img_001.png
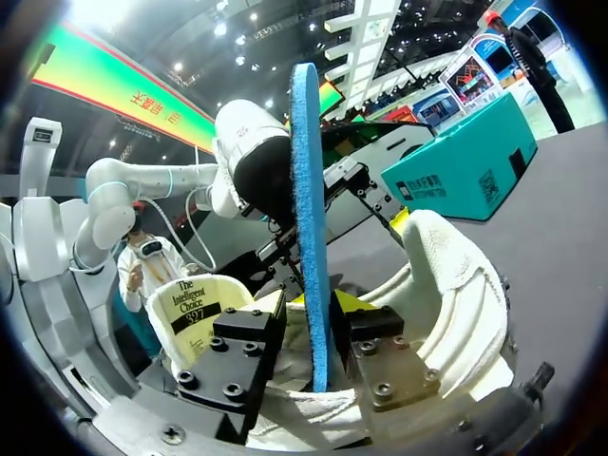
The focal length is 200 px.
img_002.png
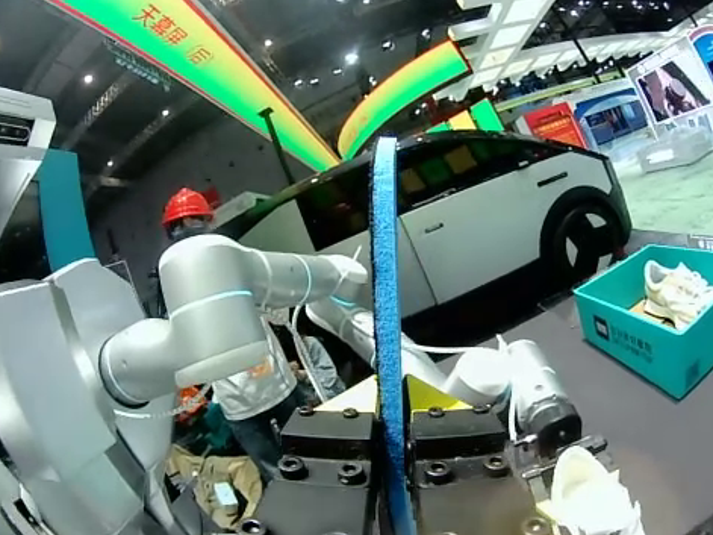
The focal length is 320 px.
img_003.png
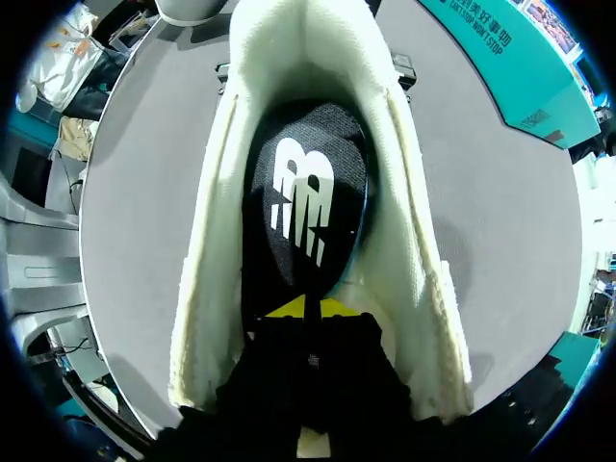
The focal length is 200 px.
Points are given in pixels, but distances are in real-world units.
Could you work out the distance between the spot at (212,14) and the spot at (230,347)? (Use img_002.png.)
about 5.81 m
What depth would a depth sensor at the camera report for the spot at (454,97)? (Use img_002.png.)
about 6.05 m
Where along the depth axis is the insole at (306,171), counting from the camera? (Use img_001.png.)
about 0.07 m
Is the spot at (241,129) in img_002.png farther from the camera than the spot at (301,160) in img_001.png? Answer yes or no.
yes
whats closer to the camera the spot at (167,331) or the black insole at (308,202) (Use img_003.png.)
the black insole at (308,202)
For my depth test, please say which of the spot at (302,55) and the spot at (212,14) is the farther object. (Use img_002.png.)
the spot at (302,55)
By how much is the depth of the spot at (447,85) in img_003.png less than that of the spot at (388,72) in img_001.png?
5.78 m
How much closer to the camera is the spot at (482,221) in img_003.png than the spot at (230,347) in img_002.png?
0.23 m
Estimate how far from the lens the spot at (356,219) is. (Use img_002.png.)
about 2.73 m
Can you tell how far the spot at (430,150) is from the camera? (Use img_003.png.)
about 0.15 m
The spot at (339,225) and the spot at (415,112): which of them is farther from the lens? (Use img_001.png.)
the spot at (415,112)
